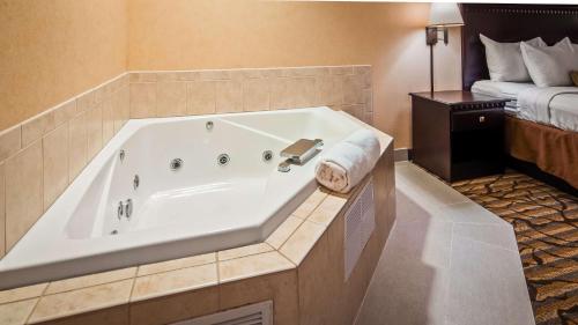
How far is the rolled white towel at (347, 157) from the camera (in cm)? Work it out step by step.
Endpoints: (320, 184), (376, 135)
Actual span: about 27.3 cm
Span in the image = sqrt((376 - 320)^2 + (184 - 135)^2) = 74 px
Focal length: about 360 px
Distance from the camera = focal length * actual span / span in the image = 360 * 27.3 / 74 = 132.8 cm
